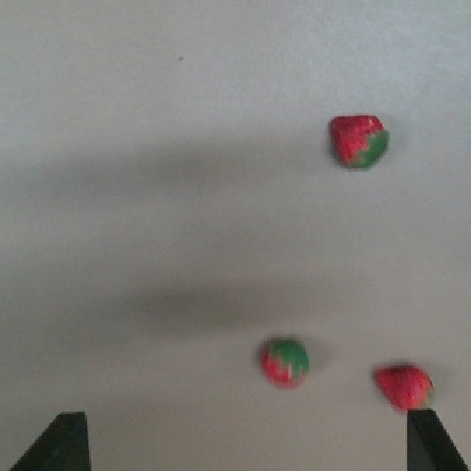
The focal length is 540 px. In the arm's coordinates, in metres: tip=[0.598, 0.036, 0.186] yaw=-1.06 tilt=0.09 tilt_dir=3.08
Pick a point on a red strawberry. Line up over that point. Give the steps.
Red strawberry: pixel (403, 383)
Where the gripper would land: (279, 257)
Error right in the picture ≈ 0.081 m
Error up in the picture ≈ -0.083 m
Picture right, in the arm's axes = (cos(yaw), sin(yaw)) = (cos(-1.06), sin(-1.06)) = (0.489, -0.872)
Picture up, in the arm's axes = (-sin(yaw), cos(yaw)) = (0.872, 0.489)
Move = error right * picture right + error up * picture up = 0.081 * (0.489, -0.872) + (-0.083) * (0.872, 0.489) = (-0.033, -0.111) m
Goal = tip + move = (0.598, 0.036) + (-0.033, -0.111) = (0.565, -0.075) m
Length of the move = sqrt((-0.033)^2 + (-0.111)^2) = 0.116 m
Lined up already (within 0.02 m)? 0.116 >= 0.02, so no
